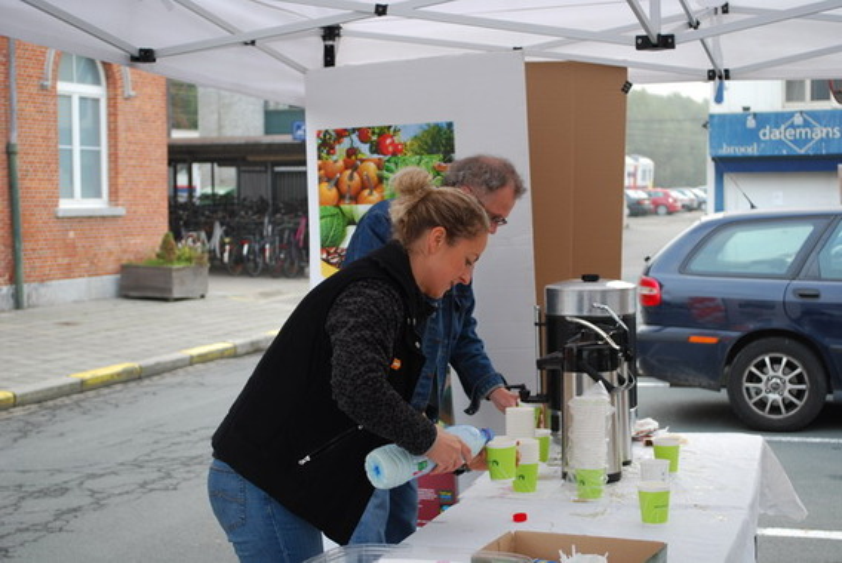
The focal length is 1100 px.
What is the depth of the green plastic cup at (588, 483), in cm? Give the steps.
Endpoints: (573, 478), (607, 478)
Real size ≈ 10.1 cm
Apparent size = 607 - 573 = 34 px
Distance from the camera = focal length × real size / apparent size = 1100 × 10.1 / 34 = 326.8 cm
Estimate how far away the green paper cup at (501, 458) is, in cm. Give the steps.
Endpoints: (501, 436), (501, 481)
Real size ≈ 13.7 cm
Apparent size = 481 - 436 = 45 px
Distance from the camera = focal length × real size / apparent size = 1100 × 13.7 / 45 = 334.9 cm
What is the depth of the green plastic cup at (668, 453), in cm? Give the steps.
Endpoints: (670, 434), (670, 473)
Real size ≈ 13.0 cm
Apparent size = 473 - 434 = 39 px
Distance from the camera = focal length × real size / apparent size = 1100 × 13.0 / 39 = 366.7 cm
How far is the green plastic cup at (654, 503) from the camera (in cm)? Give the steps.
Endpoints: (654, 481), (654, 524)
Real size ≈ 11.9 cm
Apparent size = 524 - 481 = 43 px
Distance from the camera = focal length × real size / apparent size = 1100 × 11.9 / 43 = 304.4 cm
